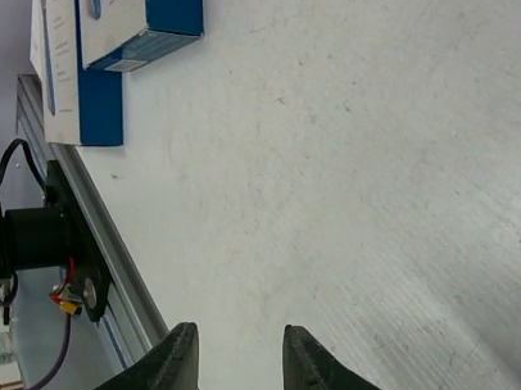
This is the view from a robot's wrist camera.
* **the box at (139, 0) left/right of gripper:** left
